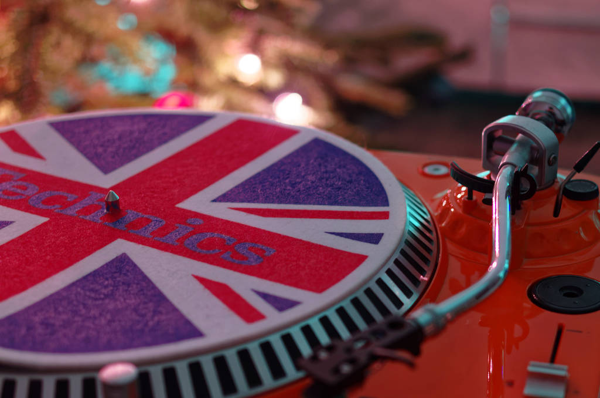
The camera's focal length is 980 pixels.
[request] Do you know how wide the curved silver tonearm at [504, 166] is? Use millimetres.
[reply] 35 mm wide.
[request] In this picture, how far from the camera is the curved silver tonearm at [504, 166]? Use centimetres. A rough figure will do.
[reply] 47 cm from the camera.
